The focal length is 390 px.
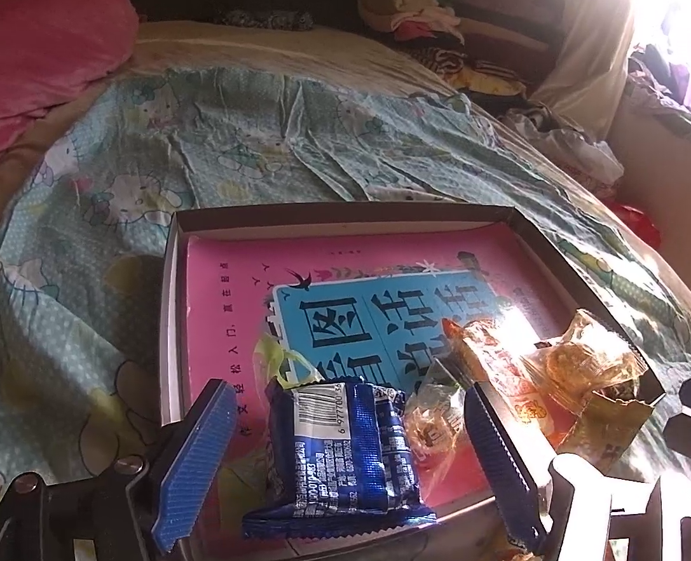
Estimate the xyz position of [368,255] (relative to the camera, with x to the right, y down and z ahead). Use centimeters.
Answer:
(1.7, -1.9, 30.1)

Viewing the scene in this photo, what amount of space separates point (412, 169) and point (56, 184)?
40.7cm

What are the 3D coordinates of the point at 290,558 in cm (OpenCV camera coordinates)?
(-2.1, 10.3, 11.8)

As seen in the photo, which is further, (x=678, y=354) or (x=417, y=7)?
(x=417, y=7)

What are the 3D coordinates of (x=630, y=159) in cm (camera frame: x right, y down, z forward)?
(126.9, -54.7, 135.7)

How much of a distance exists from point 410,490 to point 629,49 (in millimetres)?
2004

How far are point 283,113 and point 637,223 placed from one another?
54.85 inches

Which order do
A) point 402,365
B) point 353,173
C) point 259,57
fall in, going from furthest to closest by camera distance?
point 259,57, point 353,173, point 402,365

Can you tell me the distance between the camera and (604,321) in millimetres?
260

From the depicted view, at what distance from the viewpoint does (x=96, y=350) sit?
178mm

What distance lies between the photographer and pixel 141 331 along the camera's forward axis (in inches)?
8.15

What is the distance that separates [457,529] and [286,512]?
3.58 inches

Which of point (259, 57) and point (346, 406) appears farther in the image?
point (259, 57)

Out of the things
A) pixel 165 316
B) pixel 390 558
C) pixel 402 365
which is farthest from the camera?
pixel 402 365

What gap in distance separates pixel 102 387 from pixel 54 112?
0.585 metres

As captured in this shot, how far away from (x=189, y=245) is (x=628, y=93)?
6.469ft

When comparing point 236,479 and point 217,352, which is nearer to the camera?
point 236,479

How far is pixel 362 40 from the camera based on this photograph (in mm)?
1344

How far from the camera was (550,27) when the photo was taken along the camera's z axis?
1.430 m

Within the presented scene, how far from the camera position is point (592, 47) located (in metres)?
1.274

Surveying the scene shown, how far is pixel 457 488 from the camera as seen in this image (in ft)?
0.573

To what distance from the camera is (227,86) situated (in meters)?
0.490

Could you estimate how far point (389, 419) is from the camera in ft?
0.481
